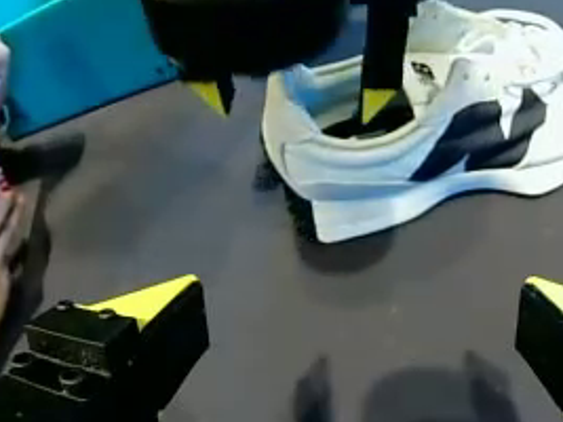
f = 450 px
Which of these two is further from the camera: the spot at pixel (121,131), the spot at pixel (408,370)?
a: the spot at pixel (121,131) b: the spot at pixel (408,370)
a
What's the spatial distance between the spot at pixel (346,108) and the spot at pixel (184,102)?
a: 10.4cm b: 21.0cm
b
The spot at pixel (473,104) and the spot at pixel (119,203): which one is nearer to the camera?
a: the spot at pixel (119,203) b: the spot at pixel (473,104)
b
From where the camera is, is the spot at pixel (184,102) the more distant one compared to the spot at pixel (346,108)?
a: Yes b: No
a
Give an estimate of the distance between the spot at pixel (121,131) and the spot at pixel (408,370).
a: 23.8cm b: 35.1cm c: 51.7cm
b
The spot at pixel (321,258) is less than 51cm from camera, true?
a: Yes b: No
a
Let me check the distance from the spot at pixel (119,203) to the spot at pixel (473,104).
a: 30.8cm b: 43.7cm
a
